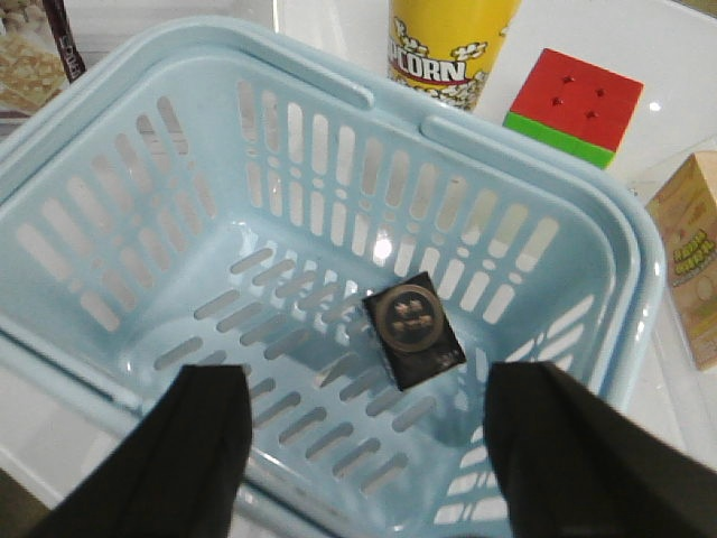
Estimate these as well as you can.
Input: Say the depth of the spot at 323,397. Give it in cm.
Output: 40.0 centimetres
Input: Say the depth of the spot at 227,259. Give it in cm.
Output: 45.4 centimetres
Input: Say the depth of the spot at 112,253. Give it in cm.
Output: 35.9 centimetres
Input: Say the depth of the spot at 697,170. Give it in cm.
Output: 42.4 centimetres
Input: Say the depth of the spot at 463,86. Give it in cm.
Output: 47.5 centimetres
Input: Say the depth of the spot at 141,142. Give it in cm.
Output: 34.1 centimetres
